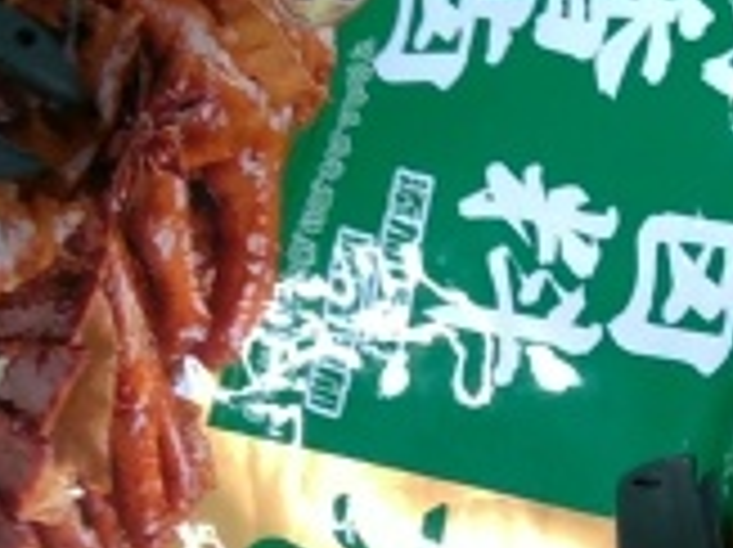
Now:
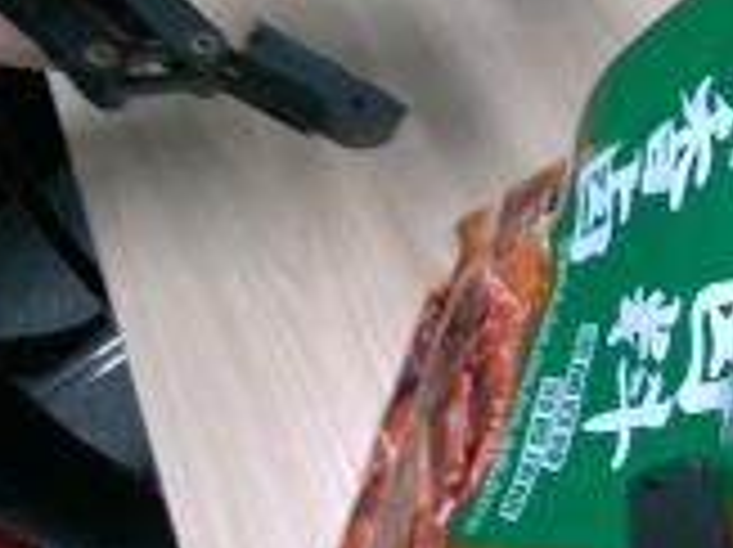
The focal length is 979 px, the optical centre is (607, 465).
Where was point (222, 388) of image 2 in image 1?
out of view
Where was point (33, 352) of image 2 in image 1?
out of view
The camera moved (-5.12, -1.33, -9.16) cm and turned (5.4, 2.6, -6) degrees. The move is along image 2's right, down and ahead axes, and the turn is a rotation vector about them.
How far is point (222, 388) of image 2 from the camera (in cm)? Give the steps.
In image 1: out of view, so can't triangulate
Depth by eye ≈ 30.4 cm
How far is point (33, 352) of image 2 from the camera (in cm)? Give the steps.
In image 1: out of view, so can't triangulate
Depth by eye ≈ 122.6 cm
